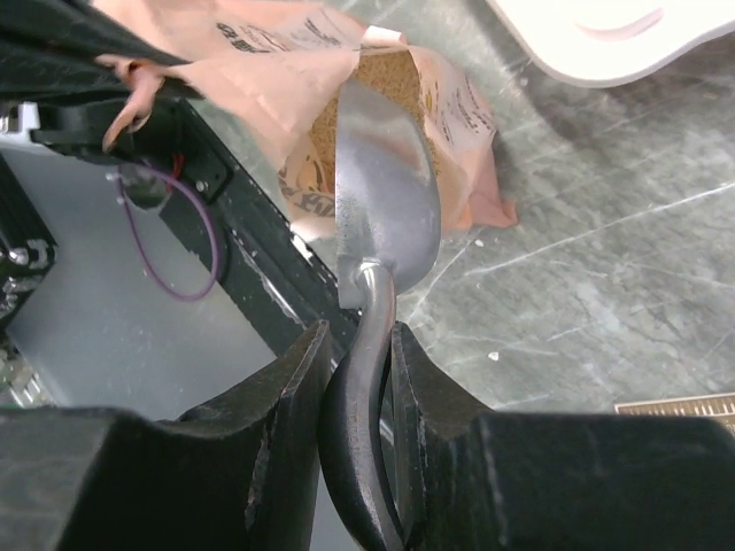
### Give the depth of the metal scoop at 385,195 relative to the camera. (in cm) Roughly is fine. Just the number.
16

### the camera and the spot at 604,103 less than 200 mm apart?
no

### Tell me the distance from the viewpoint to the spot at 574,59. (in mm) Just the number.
267

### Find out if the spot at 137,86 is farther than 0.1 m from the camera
yes

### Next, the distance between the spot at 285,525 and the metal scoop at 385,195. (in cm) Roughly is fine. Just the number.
11

